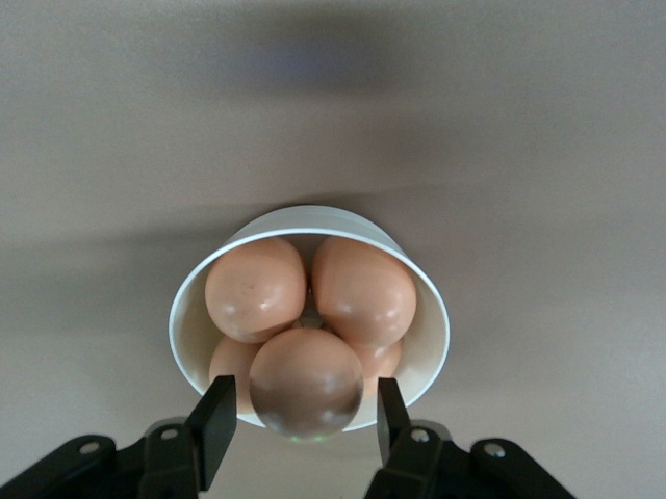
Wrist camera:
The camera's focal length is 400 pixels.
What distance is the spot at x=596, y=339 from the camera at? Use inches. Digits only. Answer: 9.6
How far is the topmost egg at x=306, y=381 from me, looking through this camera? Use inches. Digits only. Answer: 5.6
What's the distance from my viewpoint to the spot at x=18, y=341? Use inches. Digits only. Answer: 9.2
